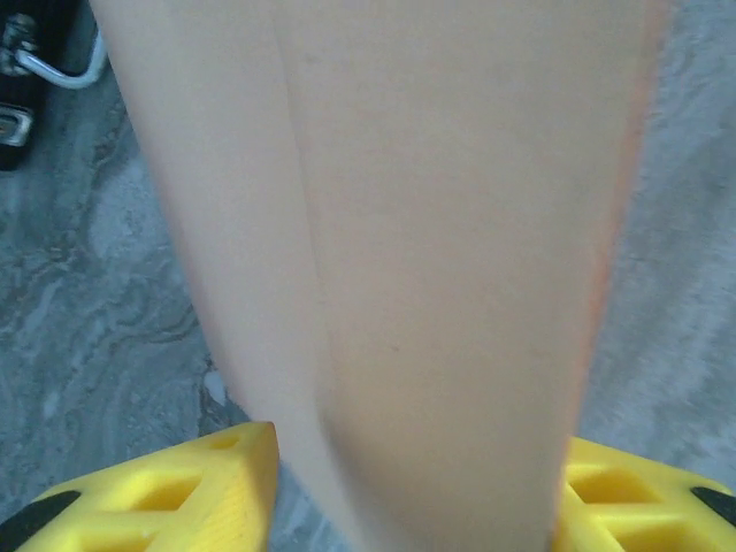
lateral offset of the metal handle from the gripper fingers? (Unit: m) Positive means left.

+0.184

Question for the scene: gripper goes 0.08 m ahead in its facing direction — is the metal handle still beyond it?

Yes.

